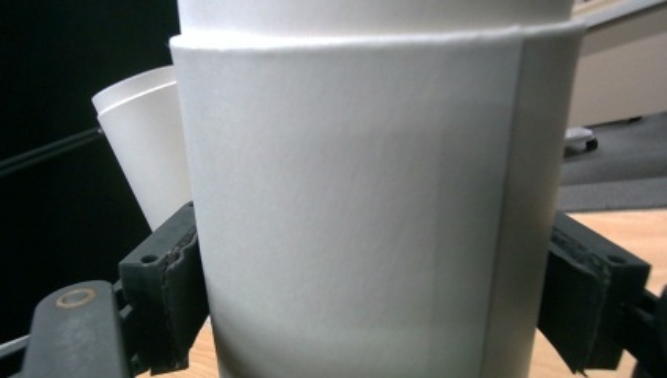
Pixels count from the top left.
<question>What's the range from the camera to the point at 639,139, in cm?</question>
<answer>It's about 158.0 cm away.</answer>
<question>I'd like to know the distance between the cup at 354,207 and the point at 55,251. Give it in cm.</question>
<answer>I get 142.1 cm.</answer>
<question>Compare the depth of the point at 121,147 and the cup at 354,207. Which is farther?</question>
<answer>It would be the point at 121,147.</answer>
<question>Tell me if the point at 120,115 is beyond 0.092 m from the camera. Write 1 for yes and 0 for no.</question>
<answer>1</answer>
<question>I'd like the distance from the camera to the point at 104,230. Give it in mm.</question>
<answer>Somewhere near 1218 mm.</answer>
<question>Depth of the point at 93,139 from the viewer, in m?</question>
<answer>Somewhere near 1.182 m.</answer>
